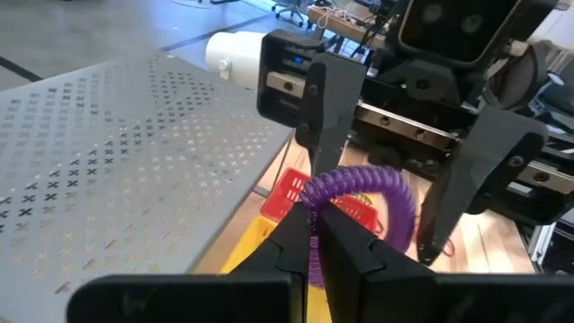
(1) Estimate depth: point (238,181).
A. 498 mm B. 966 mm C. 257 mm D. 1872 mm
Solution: C
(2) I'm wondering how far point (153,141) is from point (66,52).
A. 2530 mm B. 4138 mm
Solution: A
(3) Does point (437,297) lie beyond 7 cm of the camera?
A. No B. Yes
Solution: A
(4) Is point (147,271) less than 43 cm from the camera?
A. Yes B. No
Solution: A
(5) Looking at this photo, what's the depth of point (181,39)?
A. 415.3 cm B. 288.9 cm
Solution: B
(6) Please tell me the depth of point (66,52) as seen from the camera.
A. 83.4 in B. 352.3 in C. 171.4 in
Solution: A
